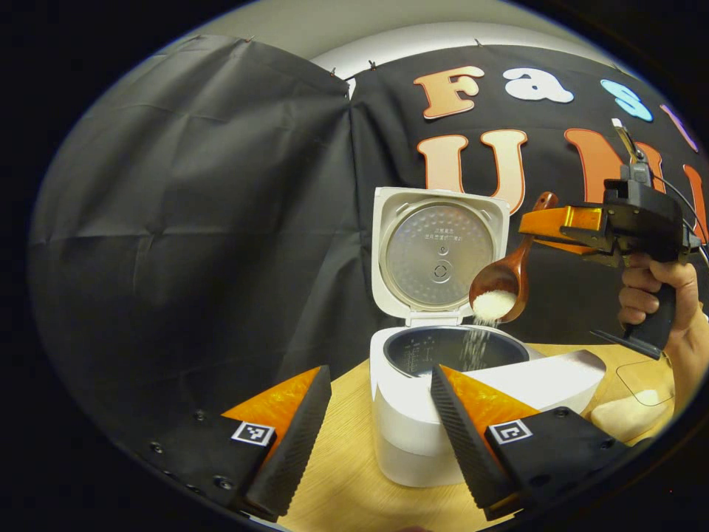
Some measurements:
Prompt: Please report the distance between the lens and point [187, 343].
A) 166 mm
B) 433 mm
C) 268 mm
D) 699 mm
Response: B) 433 mm

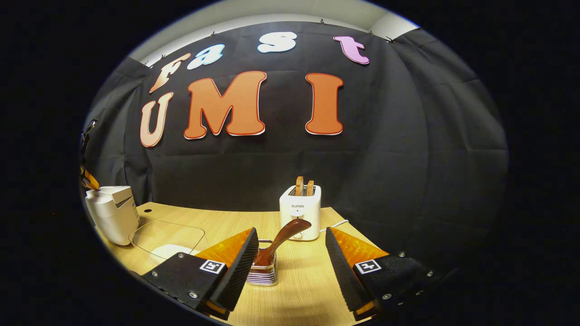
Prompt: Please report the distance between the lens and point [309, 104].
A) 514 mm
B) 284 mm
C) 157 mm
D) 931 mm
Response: A) 514 mm

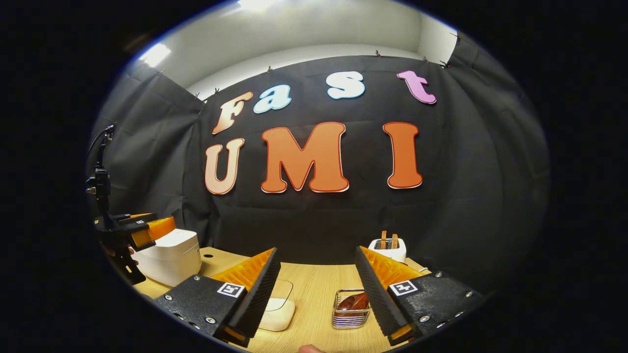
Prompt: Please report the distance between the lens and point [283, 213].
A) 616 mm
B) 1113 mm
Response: A) 616 mm

